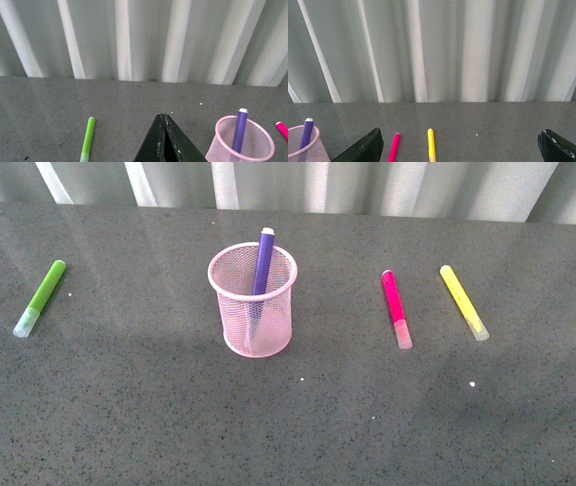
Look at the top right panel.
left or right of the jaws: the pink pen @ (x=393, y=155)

left

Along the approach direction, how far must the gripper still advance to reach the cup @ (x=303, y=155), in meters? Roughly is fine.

0.16 meters

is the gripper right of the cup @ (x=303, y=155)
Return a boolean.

true

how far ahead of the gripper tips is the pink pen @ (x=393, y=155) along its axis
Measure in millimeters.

237 millimeters

